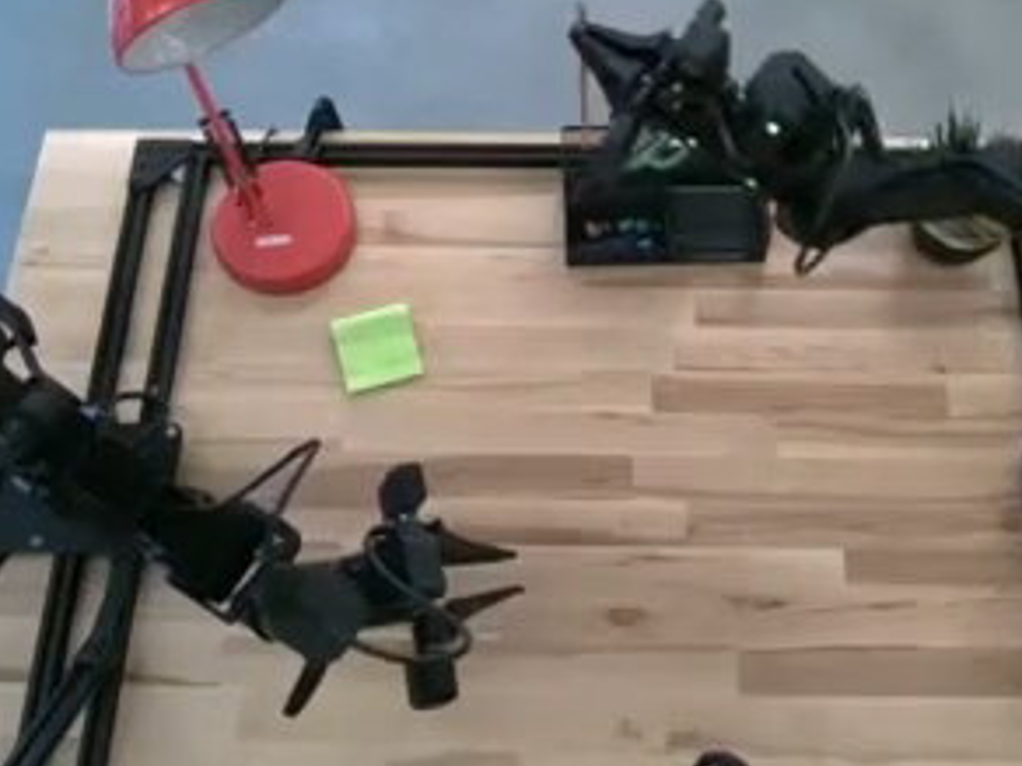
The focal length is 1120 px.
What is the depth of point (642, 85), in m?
0.929
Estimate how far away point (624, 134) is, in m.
0.884
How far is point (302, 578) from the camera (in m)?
0.754
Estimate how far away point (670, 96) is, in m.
0.874
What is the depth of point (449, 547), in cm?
88.2
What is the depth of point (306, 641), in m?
0.746
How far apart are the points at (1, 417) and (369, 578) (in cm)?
28.1
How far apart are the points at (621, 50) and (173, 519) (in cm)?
51.3
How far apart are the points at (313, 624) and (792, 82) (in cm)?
52.4
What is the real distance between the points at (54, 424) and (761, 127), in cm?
54.1
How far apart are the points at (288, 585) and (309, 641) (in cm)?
4.0
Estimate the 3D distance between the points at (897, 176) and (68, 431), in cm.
60.3
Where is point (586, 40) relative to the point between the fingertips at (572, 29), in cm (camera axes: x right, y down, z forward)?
1.2, 1.1, -1.0
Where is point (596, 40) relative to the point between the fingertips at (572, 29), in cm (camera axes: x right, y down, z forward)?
2.1, 1.0, -0.4
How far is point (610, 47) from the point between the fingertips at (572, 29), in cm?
3.6
